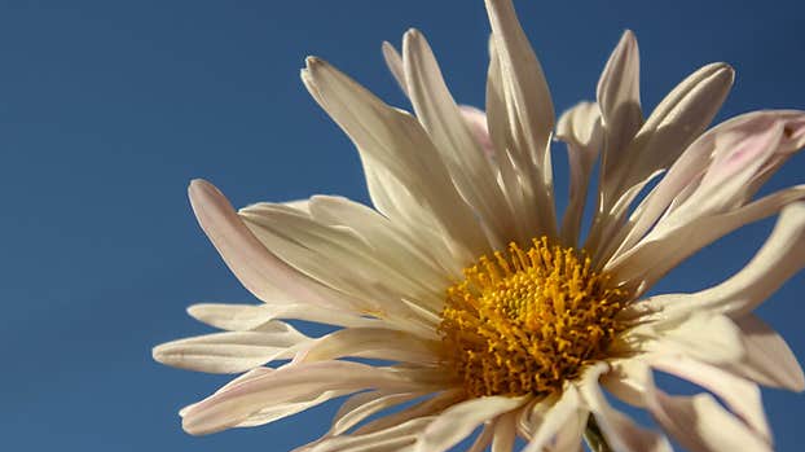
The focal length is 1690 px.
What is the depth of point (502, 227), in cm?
18.0
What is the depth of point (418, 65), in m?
0.170
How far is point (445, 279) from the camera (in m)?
0.180
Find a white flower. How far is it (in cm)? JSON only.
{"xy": [506, 307], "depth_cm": 17.2}
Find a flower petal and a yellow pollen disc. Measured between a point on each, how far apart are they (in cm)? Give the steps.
Flower petal: pixel (289, 393), depth ≈ 16.0 cm
Yellow pollen disc: pixel (528, 319), depth ≈ 16.8 cm
Gap in the image plane ≈ 2.5 cm
Depth gap = 16.8 − 16.0 = 0.8 cm
Distance = √(gap in the image plane² + depth gap²) = √(2.5² + 0.8²) = 2.6 cm
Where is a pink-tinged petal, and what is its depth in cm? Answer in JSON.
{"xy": [518, 114], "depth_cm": 17.4}
